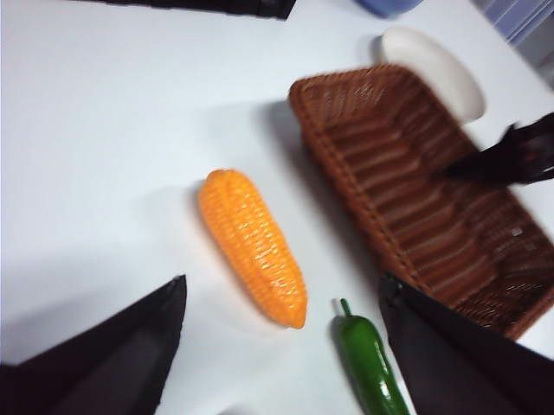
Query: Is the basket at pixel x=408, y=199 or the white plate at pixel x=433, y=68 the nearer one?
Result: the basket
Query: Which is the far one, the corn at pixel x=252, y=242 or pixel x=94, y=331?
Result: the corn at pixel x=252, y=242
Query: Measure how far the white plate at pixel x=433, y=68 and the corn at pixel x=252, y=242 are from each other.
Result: about 534 mm
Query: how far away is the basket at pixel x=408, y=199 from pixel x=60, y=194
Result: about 336 mm
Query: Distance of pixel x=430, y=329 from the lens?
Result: about 96 mm
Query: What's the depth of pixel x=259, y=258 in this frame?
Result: about 284 mm
